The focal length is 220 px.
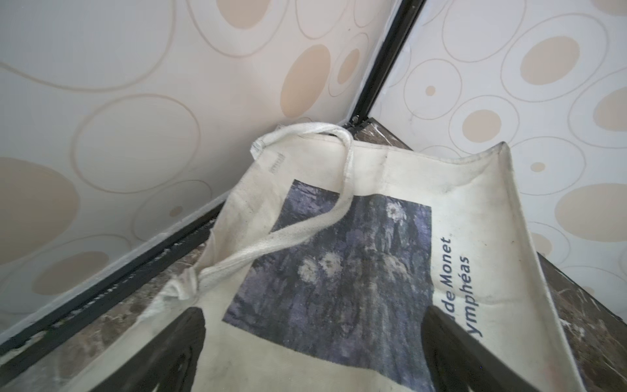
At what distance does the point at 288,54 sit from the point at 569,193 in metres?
0.498

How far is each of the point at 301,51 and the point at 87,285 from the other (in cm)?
35.4

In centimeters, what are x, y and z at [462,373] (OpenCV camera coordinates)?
(4.9, 5.3, 7.0)

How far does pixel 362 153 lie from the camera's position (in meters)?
0.297

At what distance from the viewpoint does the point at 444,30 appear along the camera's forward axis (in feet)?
1.225

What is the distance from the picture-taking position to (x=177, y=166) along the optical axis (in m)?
0.246

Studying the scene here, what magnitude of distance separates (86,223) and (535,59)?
59.6cm

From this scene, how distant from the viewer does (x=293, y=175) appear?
0.267 metres

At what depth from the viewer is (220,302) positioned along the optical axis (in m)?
0.160

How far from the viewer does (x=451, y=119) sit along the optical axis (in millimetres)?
428

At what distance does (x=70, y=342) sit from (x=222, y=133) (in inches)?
9.04

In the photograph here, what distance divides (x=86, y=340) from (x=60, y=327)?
31 millimetres

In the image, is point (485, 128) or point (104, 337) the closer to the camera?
point (104, 337)

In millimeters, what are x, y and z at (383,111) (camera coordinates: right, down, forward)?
(170, -184, 508)

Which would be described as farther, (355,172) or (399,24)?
(399,24)

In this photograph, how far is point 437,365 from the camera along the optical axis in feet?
0.278

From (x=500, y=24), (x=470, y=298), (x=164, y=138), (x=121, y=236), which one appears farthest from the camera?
(x=500, y=24)

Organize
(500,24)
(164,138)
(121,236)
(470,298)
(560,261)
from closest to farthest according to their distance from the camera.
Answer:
(470,298)
(164,138)
(121,236)
(500,24)
(560,261)

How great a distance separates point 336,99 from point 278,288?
1.202 ft

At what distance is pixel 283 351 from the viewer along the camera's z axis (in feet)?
0.483

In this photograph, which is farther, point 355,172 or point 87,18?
point 355,172

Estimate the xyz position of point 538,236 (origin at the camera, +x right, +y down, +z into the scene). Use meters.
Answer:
(0.441, 0.073, 0.421)

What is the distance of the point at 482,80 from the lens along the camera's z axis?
14.66 inches
